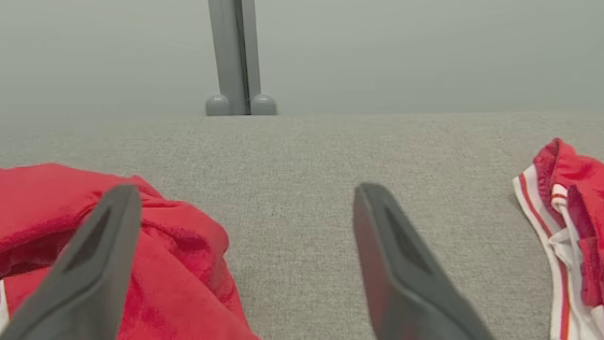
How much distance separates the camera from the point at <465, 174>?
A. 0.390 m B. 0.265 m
A
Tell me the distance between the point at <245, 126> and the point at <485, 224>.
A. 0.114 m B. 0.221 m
B
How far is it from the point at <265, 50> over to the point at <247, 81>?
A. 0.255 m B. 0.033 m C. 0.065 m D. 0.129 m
C
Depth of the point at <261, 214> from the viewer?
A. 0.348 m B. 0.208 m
A
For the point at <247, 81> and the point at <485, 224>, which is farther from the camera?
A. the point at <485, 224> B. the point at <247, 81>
B
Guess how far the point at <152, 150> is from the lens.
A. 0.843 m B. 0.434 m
B
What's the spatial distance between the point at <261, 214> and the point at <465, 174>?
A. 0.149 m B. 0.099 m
A
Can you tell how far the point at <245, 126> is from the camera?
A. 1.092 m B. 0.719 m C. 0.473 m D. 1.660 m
C
